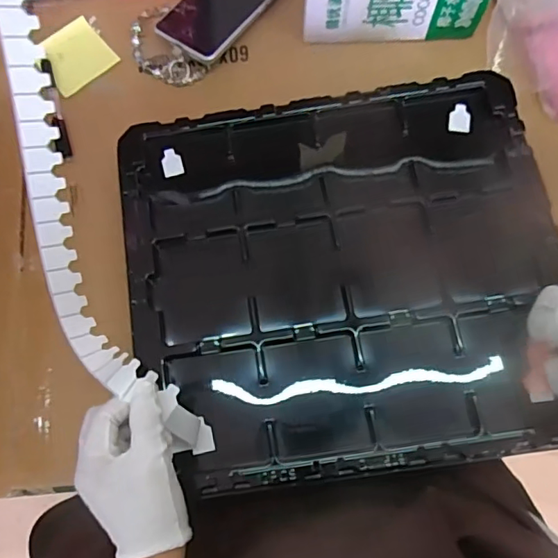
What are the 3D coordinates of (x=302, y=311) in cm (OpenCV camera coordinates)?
(2.0, 2.8, 46.4)

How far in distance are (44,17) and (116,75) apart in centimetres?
11.0

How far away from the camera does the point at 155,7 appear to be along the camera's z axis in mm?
588

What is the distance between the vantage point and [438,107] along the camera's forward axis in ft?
1.69

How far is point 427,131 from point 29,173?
0.35m

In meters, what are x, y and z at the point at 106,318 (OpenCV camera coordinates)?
(-0.151, 0.035, 0.455)

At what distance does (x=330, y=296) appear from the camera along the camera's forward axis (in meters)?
0.47

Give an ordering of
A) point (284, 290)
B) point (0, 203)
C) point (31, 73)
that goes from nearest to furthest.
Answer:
point (31, 73)
point (284, 290)
point (0, 203)

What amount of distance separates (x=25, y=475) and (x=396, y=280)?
379mm

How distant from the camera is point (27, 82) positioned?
390mm

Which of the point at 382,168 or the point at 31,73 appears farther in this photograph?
the point at 382,168

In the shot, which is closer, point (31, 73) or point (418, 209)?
point (31, 73)

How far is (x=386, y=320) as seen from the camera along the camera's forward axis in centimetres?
45.6

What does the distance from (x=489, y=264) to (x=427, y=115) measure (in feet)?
0.50

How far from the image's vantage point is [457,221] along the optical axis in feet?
1.57

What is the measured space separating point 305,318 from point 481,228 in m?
0.17

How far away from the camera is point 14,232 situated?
1.745ft

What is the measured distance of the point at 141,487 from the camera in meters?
0.35

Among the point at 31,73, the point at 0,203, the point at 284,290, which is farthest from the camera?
the point at 0,203

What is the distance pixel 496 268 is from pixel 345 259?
0.421ft

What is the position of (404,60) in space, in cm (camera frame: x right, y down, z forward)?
(14.0, -24.4, 60.8)

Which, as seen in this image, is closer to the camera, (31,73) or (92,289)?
(31,73)

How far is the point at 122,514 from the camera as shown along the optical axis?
356mm
